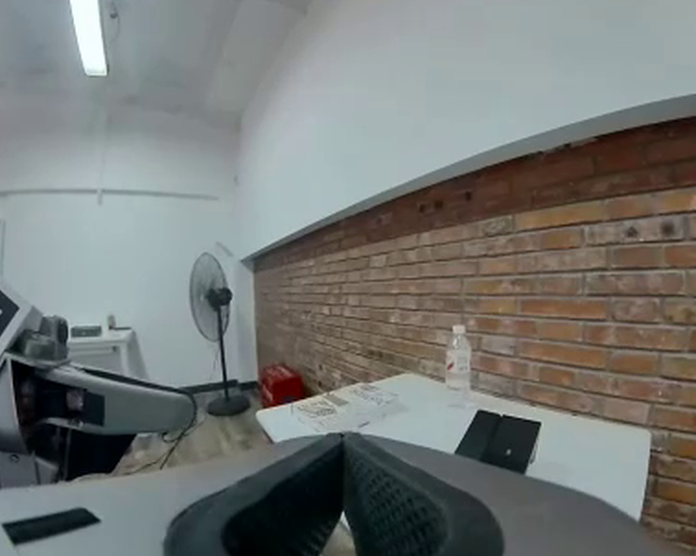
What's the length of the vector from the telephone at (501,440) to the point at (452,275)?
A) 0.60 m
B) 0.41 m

A)

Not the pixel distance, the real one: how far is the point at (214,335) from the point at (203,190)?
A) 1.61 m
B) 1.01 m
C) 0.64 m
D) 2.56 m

A)

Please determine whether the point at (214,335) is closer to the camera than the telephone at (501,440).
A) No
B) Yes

A)

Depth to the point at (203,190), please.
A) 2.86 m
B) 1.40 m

A)

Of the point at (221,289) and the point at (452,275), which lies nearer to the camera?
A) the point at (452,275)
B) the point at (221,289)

A)

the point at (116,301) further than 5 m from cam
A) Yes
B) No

B)

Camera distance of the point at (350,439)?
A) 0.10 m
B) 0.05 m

A)

